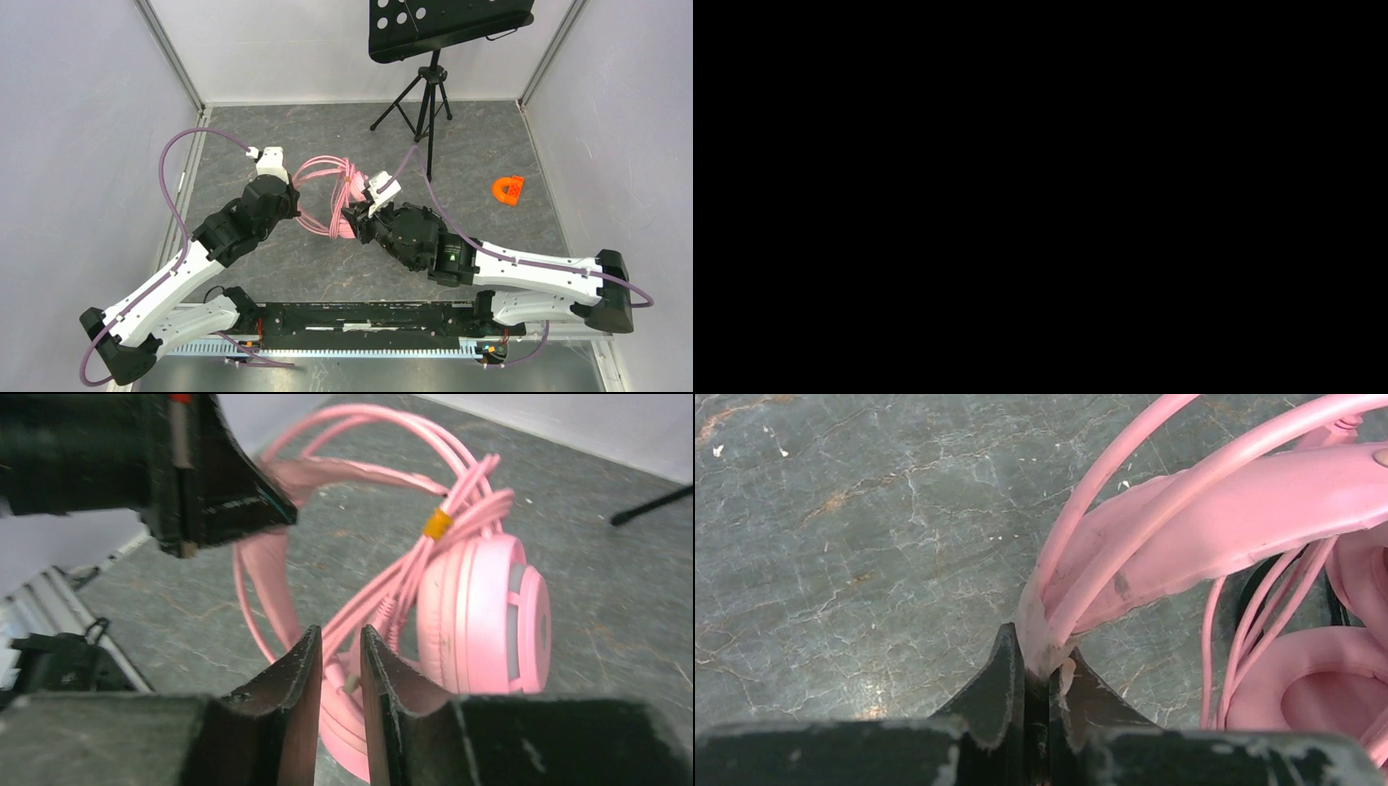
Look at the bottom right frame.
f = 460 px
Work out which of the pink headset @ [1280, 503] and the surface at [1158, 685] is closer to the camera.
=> The pink headset @ [1280, 503], by the look of it.
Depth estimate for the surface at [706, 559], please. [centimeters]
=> That's 34.2 cm.
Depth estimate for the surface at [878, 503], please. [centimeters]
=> 37.0 cm or so.
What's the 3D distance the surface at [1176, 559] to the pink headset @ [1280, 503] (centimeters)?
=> That's roughly 3.2 cm.
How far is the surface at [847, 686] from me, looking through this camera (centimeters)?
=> Close to 34.5 cm.
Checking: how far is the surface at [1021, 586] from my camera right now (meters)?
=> 0.379 m, roughly.
